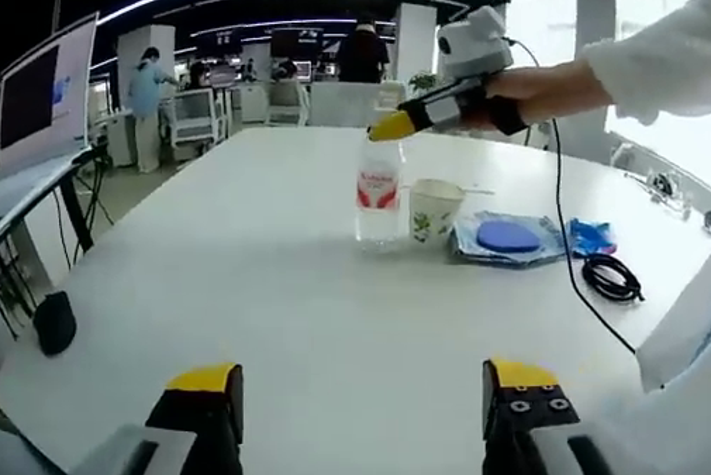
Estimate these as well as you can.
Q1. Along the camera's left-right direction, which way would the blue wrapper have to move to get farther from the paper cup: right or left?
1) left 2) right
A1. 2) right

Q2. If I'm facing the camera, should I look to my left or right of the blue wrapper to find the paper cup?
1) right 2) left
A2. 1) right

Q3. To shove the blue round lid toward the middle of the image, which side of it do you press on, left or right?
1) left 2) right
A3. 2) right

